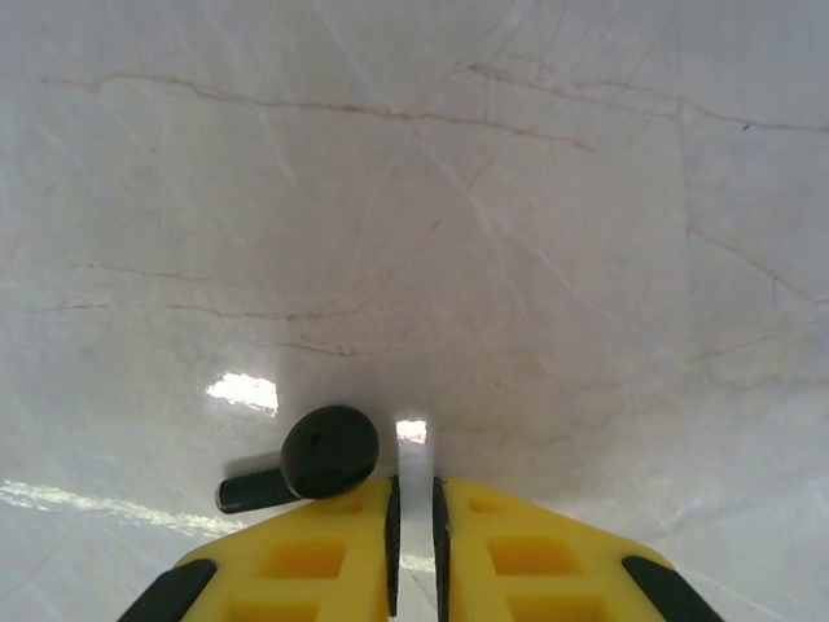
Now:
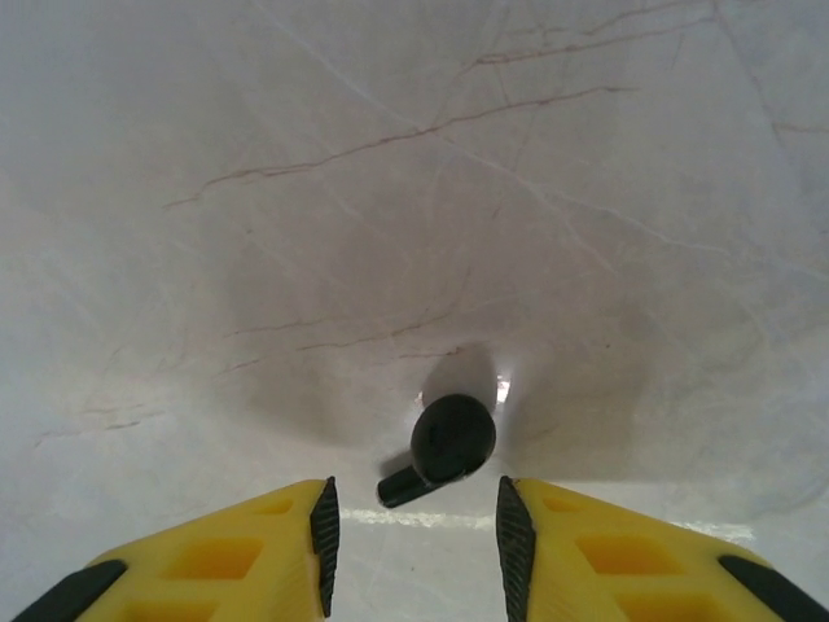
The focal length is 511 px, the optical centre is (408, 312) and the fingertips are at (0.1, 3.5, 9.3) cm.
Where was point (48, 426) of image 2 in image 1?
out of view
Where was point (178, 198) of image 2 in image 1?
[66, 77]
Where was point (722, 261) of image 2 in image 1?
[615, 330]
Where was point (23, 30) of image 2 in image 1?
out of view
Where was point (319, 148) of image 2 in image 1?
[274, 87]
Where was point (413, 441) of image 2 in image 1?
[287, 446]
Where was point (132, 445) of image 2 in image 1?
out of view
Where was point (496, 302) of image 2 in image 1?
[408, 313]
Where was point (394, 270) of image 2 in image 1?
[312, 248]
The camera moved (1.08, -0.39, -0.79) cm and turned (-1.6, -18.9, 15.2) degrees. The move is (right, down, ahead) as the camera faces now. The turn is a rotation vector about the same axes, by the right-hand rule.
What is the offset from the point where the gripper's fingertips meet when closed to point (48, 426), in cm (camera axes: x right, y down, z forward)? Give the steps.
In image 1: out of view, so can't triangulate
Estimated depth: about 11.5 cm
Right of the camera = (x - centre x) * depth / focal length = (48 - 408) * 11.5 / 511 = -8.1 cm
Down from the camera = (y - centre y) * depth / focal length = (426 - 312) * 11.5 / 511 = 2.6 cm
From the fingertips = (right, down, depth) - fingertips = (-8.1, 2.6, 11.5) - (0.1, 3.5, 9.3) = (-8.2, -0.9, 2.2) cm
If I closed now, would that point be between the fingertips? no
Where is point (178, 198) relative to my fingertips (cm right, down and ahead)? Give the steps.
In image 1: (66, 77)
Lens distortion: small
Without the rotation = (66, 77) rotated by (1.6, 18.9, -15.2) degrees = (227, 161)
Disparity in x = 227 - 178 = 49 px
Pixels from centre = 227 - 408 = -181 px
Depth = (focal length * move right - pixels from centre * move ahead) / disparity = (511 * 1.08 - (-181) * (-0.79)) / 49 = (551.88 - 142.99) / 49 = 408.89 / 49 = 8.3 cm
Right of the camera = (x - centre x) * depth / focal length = (178 - 408) * 8.3 / 511 = -3.7 cm
Down from the camera = (y - centre y) * depth / focal length = (198 - 312) * 8.3 / 511 = -1.9 cm
From the fingertips = (right, down, depth) - fingertips = (-3.7, -1.9, 8.3) - (0.1, 3.5, 9.3) = (-3.8, -5.4, -1.0) cm
If I closed now, would that point be between the fingertips? no
